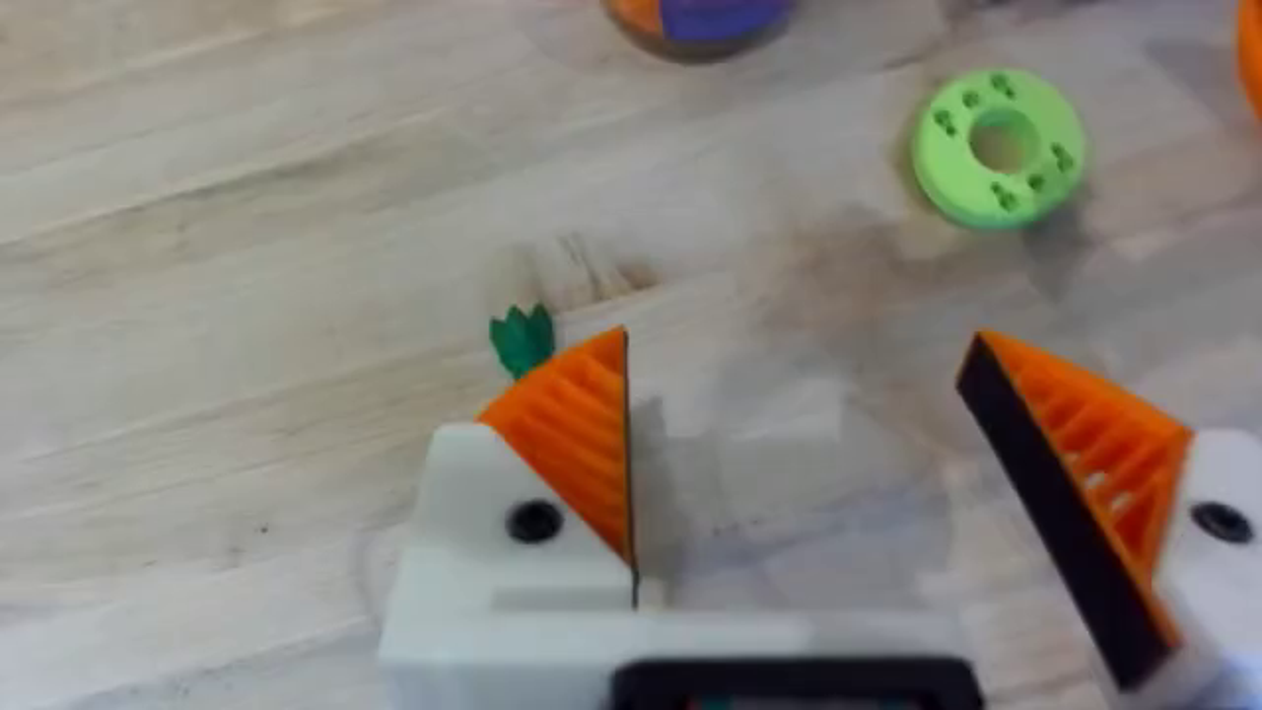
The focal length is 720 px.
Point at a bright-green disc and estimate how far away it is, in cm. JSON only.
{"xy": [996, 139], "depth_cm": 43.6}
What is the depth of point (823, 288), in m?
0.43
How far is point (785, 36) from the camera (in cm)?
48.4
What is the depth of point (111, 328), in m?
0.45
